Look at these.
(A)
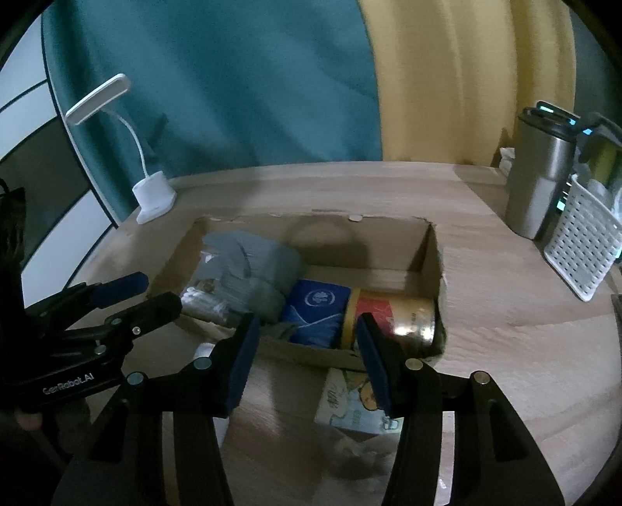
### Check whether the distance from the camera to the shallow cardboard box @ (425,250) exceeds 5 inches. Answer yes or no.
yes

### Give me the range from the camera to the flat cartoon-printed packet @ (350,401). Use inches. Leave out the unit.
5.6

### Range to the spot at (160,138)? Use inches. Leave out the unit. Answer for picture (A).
18.5

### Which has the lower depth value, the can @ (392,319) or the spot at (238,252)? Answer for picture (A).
can @ (392,319)

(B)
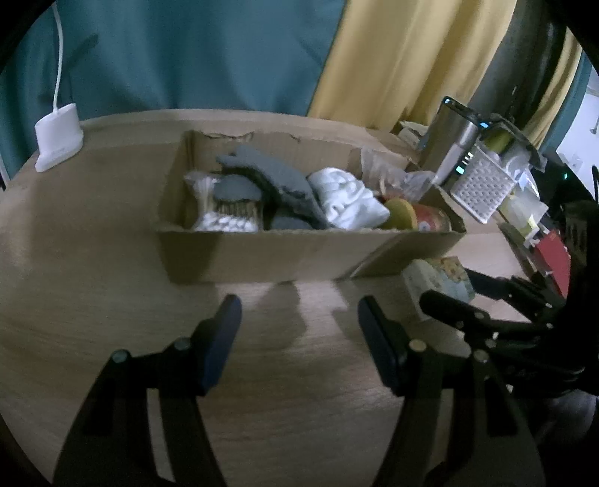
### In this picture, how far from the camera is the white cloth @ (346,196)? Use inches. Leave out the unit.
7.3

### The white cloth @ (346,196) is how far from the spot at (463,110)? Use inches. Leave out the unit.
13.1

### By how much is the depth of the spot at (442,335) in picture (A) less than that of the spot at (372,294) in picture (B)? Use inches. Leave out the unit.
2.9

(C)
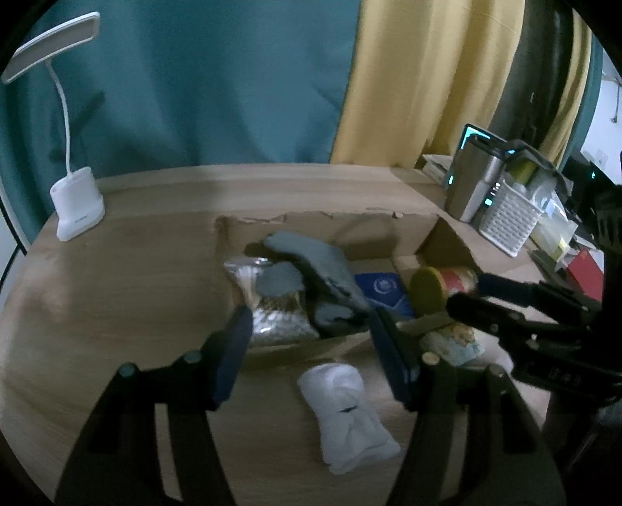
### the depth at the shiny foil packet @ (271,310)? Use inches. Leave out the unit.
7.0

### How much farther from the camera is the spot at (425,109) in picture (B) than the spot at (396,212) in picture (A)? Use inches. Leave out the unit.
6.8

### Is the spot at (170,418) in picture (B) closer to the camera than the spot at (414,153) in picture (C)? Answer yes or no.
yes

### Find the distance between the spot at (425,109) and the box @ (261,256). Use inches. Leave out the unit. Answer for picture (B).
25.0

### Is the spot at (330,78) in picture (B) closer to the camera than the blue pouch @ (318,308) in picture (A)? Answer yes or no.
no

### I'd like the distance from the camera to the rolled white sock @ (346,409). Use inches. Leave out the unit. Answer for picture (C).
5.6

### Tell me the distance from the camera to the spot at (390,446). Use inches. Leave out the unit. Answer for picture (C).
4.7

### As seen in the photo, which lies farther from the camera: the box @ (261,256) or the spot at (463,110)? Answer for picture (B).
spot at (463,110)

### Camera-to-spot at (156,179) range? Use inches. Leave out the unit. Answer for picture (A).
17.4

